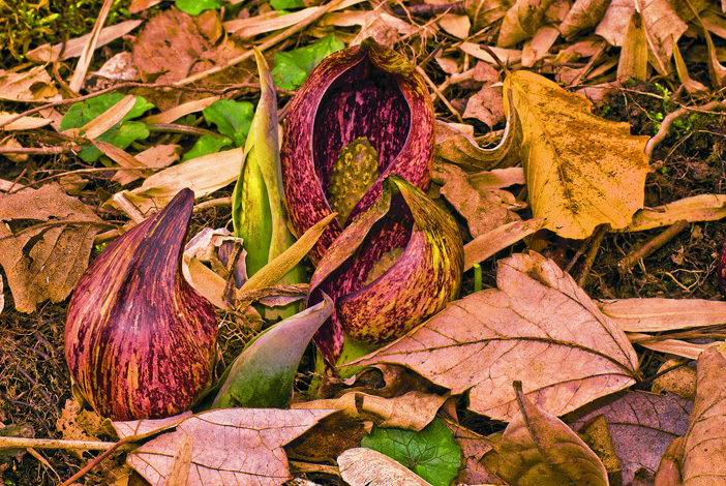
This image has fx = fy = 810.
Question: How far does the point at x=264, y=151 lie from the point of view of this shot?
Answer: 0.317 metres

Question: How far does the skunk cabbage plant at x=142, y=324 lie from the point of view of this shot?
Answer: 0.277 metres

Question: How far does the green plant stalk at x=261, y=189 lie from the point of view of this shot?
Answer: 0.324 metres

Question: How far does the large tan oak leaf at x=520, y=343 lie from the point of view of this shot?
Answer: 0.304 metres

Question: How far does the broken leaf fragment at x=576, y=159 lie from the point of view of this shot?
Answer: 0.342 metres

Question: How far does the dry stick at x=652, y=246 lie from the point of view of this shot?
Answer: 0.349 metres

